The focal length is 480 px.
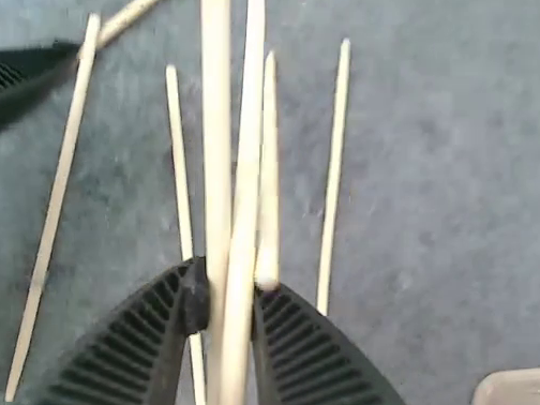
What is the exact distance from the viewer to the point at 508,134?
0.293 meters

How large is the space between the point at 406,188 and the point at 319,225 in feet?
0.184

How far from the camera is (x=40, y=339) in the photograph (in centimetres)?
23.6

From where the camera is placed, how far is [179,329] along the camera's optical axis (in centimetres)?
10.9

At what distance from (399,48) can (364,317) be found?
15.5cm

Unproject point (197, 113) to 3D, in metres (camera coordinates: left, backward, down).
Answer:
(0.039, -0.257, -0.048)

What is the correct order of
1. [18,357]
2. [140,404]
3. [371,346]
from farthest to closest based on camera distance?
[371,346]
[18,357]
[140,404]

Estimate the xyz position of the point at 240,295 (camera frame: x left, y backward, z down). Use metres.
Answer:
(0.007, -0.117, 0.022)

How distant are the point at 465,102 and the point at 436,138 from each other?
0.029m

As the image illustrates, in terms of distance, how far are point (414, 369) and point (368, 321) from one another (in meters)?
0.037

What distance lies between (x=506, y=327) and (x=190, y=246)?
0.188 meters

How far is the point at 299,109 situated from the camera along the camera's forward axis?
268 millimetres

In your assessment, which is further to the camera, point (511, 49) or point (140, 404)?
point (511, 49)

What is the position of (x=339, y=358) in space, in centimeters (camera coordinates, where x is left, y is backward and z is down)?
(-1.3, -9.5, 3.0)

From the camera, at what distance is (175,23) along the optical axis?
0.257 metres

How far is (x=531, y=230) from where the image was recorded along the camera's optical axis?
29.3 centimetres

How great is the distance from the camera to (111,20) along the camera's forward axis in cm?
24.7

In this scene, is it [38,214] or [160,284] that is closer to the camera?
[160,284]

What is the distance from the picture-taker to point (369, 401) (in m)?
0.085

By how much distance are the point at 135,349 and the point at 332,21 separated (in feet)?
0.759

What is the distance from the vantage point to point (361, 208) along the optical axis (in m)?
0.273

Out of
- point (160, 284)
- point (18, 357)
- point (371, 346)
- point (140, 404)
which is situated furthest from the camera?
point (371, 346)

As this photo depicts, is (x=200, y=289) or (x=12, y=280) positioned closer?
(x=200, y=289)
